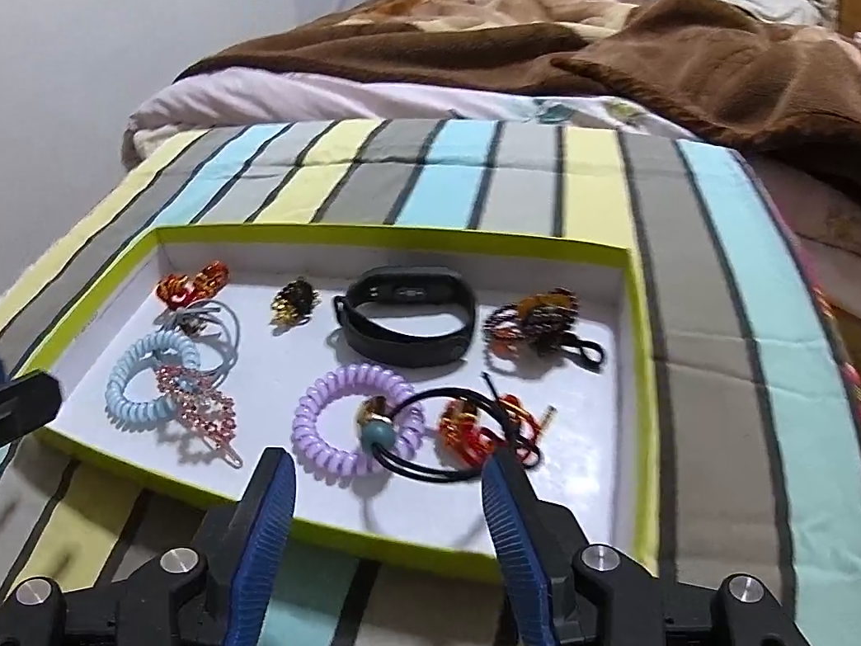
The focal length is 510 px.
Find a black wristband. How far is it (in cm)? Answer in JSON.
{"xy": [395, 285], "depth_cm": 24.5}
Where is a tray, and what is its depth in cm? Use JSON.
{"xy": [381, 516], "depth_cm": 17.5}
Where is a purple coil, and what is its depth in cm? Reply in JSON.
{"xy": [363, 379], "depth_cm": 21.4}
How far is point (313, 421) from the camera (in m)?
0.20
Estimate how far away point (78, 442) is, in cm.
17.6
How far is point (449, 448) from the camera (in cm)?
18.9
